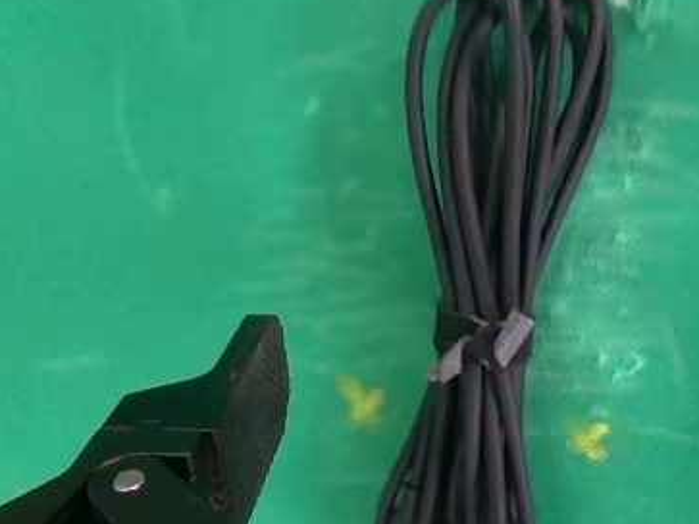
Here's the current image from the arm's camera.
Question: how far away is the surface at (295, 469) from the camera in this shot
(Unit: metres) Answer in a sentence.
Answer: The surface at (295, 469) is at a depth of 0.246 m.

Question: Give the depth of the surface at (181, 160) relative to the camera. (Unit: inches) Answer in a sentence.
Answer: The surface at (181, 160) sits 9.4 in from the camera.

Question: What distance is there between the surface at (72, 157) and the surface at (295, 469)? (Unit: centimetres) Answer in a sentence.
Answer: Between the surface at (72, 157) and the surface at (295, 469), the distance is 10.6 cm.

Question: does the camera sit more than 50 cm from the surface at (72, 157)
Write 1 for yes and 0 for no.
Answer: 0

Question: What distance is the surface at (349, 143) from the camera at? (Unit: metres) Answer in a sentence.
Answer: The distance between the lens and the surface at (349, 143) is 0.226 m.

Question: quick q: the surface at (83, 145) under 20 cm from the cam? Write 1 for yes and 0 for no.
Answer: 0

